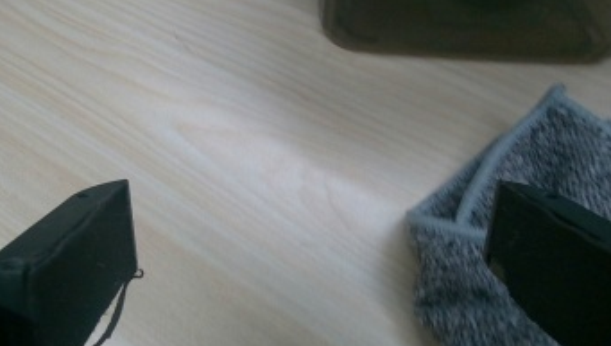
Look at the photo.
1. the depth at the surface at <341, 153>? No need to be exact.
22 centimeters
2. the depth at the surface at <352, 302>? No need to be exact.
18 centimeters
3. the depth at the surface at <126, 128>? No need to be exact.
21 centimeters
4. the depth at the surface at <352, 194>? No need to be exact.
20 centimeters
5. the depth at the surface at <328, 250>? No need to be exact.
19 centimeters
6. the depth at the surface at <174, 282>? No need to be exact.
17 centimeters
